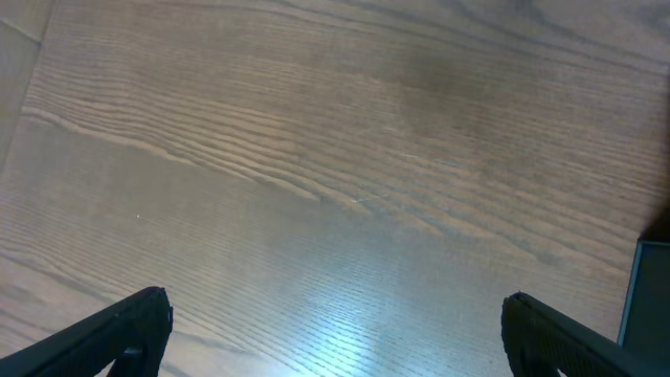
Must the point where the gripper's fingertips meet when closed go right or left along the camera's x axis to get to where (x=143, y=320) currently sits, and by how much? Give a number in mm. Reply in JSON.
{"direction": "left", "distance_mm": 47}

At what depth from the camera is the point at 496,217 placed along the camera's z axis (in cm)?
33.0

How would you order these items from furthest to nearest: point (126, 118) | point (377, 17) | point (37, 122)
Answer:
point (37, 122), point (126, 118), point (377, 17)

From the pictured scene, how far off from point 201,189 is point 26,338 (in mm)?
316

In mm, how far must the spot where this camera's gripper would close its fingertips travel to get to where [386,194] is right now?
266

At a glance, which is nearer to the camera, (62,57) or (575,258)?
(575,258)

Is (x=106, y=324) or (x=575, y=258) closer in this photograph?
(x=106, y=324)

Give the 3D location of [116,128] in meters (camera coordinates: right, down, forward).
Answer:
(-0.286, -0.079, 0.437)

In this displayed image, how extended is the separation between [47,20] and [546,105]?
65.5cm

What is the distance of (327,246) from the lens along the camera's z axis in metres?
0.363

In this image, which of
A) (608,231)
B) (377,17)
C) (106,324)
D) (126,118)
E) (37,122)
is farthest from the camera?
(37,122)

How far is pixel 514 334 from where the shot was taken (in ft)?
0.293

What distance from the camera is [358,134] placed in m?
0.366

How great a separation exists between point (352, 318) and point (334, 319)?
1.9 cm

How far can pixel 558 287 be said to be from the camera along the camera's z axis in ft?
1.027

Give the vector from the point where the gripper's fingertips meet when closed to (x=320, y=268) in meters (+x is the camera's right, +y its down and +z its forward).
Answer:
(-0.017, 0.051, 0.268)

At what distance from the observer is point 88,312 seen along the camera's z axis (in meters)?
0.423

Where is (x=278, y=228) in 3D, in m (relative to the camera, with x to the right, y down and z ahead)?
(-0.065, 0.044, 0.377)

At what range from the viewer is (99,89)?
44.8cm

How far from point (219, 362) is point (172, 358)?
61 mm

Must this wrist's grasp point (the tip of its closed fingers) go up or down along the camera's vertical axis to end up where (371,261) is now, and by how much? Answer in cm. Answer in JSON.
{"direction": "down", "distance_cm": 4.1}

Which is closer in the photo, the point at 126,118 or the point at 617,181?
the point at 617,181

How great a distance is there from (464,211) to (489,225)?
1.07 inches

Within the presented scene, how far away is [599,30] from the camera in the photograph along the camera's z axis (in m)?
0.324

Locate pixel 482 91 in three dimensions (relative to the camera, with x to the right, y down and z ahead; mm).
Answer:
(146, -99, 343)

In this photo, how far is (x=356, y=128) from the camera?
36.7 cm

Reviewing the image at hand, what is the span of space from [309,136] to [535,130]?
0.753 feet
